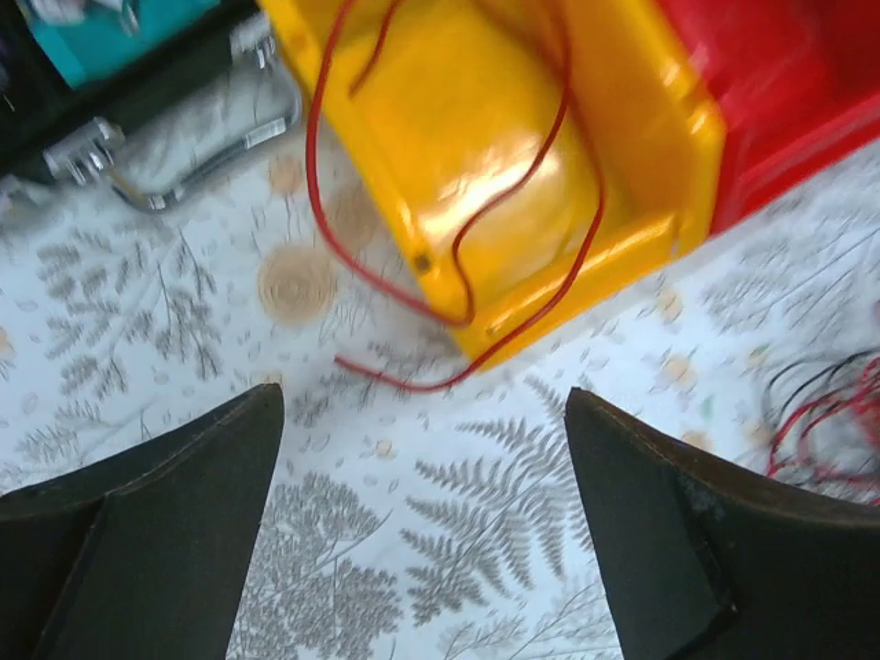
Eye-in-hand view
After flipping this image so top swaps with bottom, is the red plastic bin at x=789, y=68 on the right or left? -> Right.
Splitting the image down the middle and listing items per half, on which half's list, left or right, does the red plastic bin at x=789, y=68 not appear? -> Left.
